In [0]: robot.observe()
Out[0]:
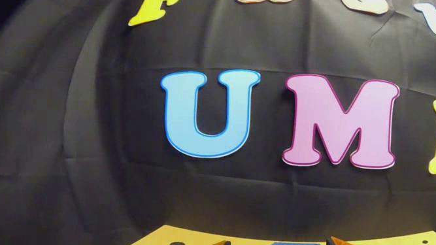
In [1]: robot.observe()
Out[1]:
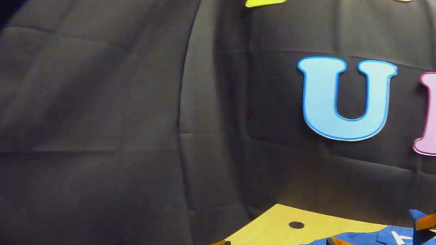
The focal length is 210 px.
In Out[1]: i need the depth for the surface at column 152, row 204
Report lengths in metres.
That's 0.679 metres.
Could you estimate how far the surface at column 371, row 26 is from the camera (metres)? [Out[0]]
Roughly 0.510 metres from the viewpoint.
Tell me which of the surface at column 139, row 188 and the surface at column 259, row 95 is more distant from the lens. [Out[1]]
The surface at column 259, row 95 sits farther back.
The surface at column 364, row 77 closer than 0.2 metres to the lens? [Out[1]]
No
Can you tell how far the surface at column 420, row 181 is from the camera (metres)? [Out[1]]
Its depth is about 0.405 metres.
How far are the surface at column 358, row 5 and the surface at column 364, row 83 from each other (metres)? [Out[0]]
0.369 metres or so.
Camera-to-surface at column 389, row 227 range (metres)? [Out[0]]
About 0.443 metres.
